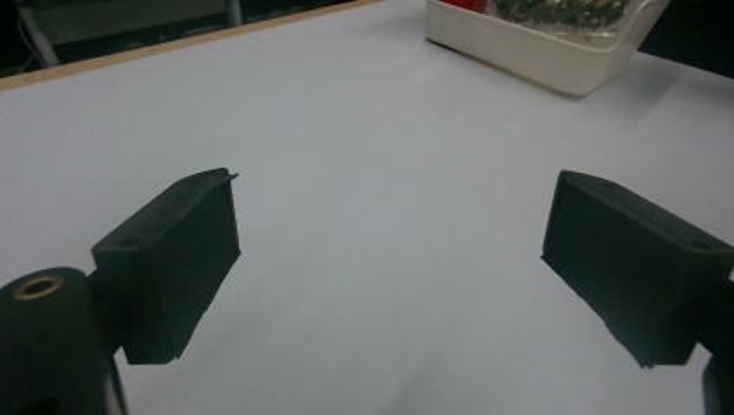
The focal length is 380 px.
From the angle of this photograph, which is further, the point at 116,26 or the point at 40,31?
the point at 116,26

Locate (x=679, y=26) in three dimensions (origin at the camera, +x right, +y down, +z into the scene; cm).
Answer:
(41.9, -24.3, 50.1)

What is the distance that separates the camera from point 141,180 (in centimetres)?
24.8

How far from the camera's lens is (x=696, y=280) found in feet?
0.214

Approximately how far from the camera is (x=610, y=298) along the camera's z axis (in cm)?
8.0

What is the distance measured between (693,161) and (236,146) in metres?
0.381

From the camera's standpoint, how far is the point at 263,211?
23.6 cm

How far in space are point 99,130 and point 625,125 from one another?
1.511ft

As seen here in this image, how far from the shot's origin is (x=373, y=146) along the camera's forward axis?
0.297 meters

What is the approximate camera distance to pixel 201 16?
1.677m

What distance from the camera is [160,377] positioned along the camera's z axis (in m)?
0.156

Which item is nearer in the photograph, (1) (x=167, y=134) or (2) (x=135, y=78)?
(1) (x=167, y=134)

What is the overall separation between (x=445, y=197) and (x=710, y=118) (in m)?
0.333

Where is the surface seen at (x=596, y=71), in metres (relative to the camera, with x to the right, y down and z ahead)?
(0.222, -0.132, 0.361)

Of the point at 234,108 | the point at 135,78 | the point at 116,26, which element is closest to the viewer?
the point at 234,108

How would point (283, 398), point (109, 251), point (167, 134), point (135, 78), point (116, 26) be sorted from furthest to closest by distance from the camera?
point (116, 26)
point (135, 78)
point (167, 134)
point (283, 398)
point (109, 251)

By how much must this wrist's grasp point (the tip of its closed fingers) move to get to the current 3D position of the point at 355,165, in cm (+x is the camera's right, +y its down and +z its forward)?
(-1.3, -2.7, 17.0)

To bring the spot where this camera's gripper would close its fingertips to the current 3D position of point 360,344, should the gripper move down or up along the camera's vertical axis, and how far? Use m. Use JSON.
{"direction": "down", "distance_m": 0.069}

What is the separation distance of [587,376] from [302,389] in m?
0.131

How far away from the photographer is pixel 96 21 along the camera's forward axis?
1.390 meters

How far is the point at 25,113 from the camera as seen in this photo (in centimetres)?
29.6

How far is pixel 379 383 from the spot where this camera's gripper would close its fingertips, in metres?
0.099

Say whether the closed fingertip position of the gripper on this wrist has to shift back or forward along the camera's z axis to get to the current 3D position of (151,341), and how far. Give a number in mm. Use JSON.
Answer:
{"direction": "back", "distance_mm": 39}

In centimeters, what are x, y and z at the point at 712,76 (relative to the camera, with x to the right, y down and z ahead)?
(43.0, -16.3, 46.5)

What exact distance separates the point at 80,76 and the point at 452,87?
355 mm

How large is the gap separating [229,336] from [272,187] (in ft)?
0.355
